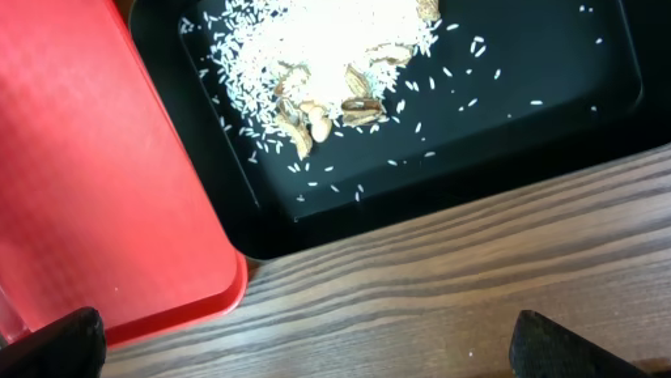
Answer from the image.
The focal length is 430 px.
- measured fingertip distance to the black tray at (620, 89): 23.6 centimetres
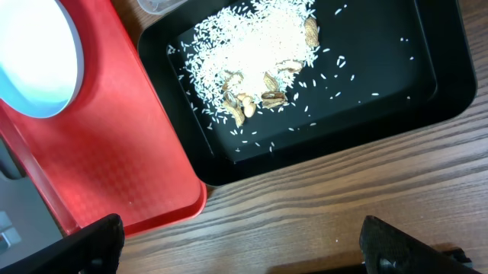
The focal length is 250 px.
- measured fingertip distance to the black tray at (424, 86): 23.6 centimetres
